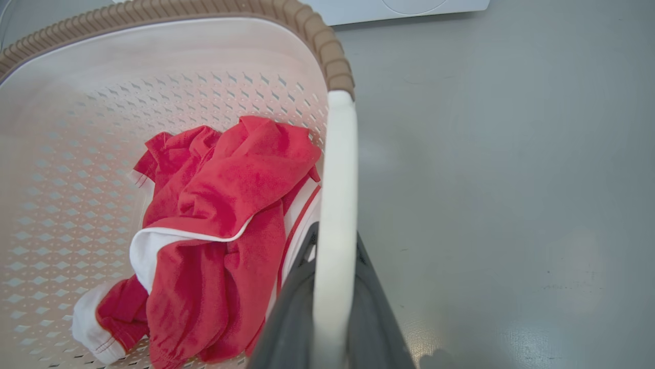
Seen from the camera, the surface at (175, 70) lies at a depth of 6.7in.
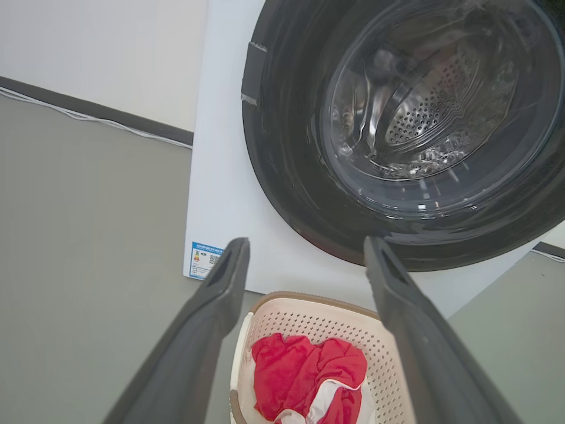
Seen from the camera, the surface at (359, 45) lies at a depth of 14.2in.
